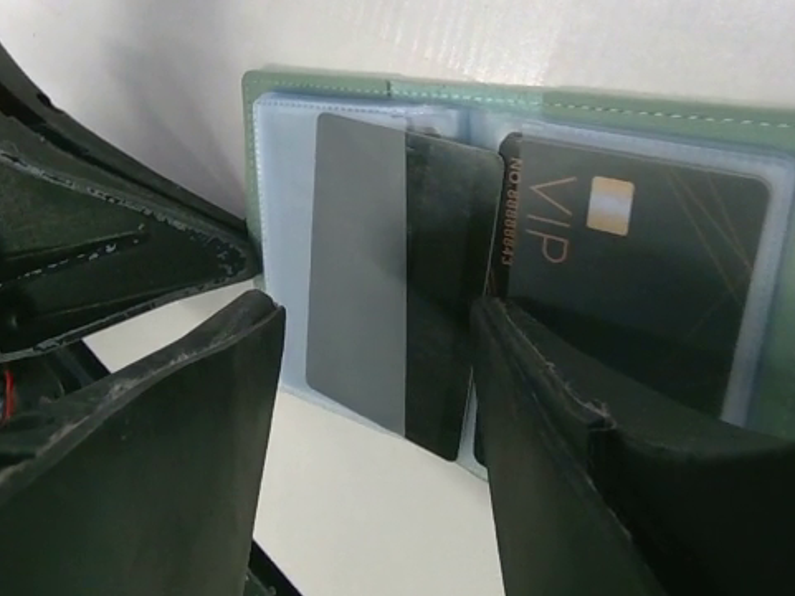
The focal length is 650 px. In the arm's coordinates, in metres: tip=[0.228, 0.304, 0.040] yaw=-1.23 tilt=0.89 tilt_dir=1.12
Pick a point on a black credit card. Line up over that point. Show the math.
Black credit card: at (627, 251)
Going straight down, the gripper lands at: (422, 294)
Error right in the image ~ 0.049 m
Error up in the image ~ 0.022 m
Image right, in the arm's axes = (cos(yaw), sin(yaw)) = (cos(-1.23), sin(-1.23)) = (0.334, -0.942)
Image up, in the arm's axes = (-sin(yaw), cos(yaw)) = (0.942, 0.334)
Move = error right * image right + error up * image up = 0.049 * (0.334, -0.942) + 0.022 * (0.942, 0.334) = (0.037, -0.039) m
New position = tip + move = (0.228, 0.304) + (0.037, -0.039) = (0.265, 0.265) m
Distance to move = sqrt(0.037**2 + (-0.039)**2) = 0.054 m
Lined up before moving (within 0.02 m)? 0.054 >= 0.02, so no
